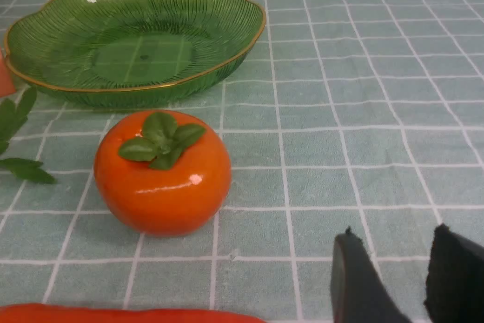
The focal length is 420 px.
Q1. Which side edge, right or left, would the ribbed green plate at (119, 47) leave the frame through if it took the shortest horizontal path out?
A1. Left

Q2. Should a centred tool travel towards or away from the left side of the frame to grab the persimmon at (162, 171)?
A2. Towards

